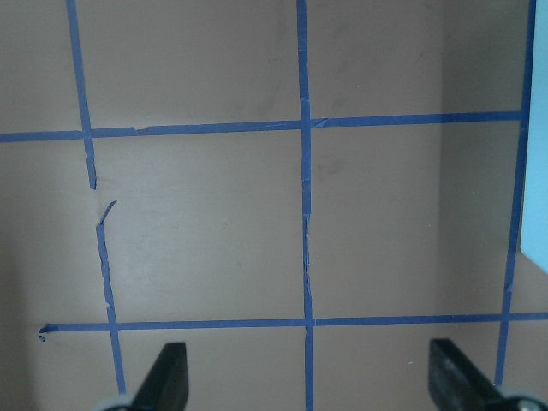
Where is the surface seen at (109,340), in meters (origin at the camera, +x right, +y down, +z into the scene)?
(-0.214, 0.173, 0.510)

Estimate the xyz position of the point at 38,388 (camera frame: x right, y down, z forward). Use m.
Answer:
(-0.318, 0.245, 0.530)

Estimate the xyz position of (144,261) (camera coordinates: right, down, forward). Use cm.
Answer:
(-16.0, 6.8, 48.4)

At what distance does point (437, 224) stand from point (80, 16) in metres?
0.457

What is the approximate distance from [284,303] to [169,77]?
29.5 cm

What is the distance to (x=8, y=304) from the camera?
50.3cm

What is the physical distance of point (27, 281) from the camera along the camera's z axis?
0.494 metres

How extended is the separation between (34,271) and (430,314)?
1.610 feet

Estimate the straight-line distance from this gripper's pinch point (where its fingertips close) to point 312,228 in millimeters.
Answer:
311

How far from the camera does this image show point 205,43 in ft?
1.394

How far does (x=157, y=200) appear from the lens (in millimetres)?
466

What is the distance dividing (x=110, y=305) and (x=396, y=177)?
38.0 centimetres

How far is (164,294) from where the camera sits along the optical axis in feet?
1.618

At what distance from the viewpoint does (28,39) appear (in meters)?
0.429

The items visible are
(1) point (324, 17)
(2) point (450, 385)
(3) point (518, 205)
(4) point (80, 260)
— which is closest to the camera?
(2) point (450, 385)

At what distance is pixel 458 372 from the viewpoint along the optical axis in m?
0.121

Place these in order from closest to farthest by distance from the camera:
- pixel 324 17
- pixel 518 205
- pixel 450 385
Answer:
pixel 450 385, pixel 324 17, pixel 518 205

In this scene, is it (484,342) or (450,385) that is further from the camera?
(484,342)

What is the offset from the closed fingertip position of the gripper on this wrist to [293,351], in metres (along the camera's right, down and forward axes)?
(0.010, 0.128, 0.345)

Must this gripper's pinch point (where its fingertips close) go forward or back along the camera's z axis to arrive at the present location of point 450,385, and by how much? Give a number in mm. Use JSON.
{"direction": "back", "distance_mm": 34}

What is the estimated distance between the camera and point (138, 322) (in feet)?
1.650

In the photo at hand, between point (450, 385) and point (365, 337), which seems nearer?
point (450, 385)

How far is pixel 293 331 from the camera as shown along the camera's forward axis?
1.638 ft

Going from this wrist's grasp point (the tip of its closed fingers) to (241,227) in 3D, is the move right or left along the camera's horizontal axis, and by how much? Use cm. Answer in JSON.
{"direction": "left", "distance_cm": 5.3}

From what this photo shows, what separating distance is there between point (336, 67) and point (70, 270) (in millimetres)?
396

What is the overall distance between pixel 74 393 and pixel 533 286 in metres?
0.600

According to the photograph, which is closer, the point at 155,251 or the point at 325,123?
the point at 325,123
